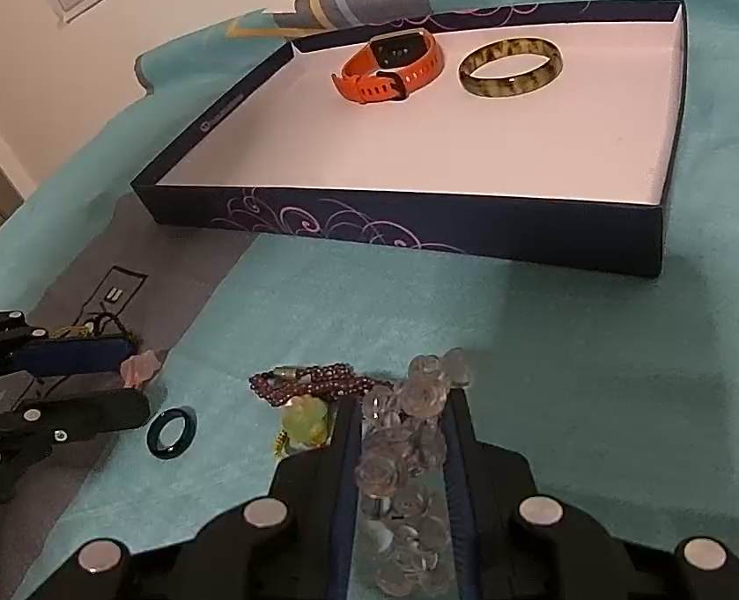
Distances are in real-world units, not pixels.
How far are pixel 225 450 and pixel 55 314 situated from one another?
0.650 ft

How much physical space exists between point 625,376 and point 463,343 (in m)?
0.06

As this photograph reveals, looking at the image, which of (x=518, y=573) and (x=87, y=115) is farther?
(x=87, y=115)

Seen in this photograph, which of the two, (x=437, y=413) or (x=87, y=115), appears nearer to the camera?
(x=437, y=413)

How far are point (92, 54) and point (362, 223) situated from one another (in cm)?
73.5

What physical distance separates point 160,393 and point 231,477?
65mm

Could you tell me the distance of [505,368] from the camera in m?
0.17

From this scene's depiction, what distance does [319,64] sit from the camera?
15.51 inches

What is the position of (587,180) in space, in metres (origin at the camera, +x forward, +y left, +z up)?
(0.210, -0.092, 0.050)

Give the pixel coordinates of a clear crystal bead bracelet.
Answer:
[408, 454]

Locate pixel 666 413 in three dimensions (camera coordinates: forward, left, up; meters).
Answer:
(0.135, -0.084, -0.033)

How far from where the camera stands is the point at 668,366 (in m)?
0.14

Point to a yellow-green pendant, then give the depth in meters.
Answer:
(306, 423), 0.172 meters

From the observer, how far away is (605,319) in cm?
16.5

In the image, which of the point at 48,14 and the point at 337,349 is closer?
the point at 337,349

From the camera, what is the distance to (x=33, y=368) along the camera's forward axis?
0.22 m

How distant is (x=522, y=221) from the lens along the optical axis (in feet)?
0.58

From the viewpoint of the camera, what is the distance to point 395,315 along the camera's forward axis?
20.2 centimetres

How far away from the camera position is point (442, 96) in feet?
0.98

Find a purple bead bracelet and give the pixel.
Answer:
(306, 379)
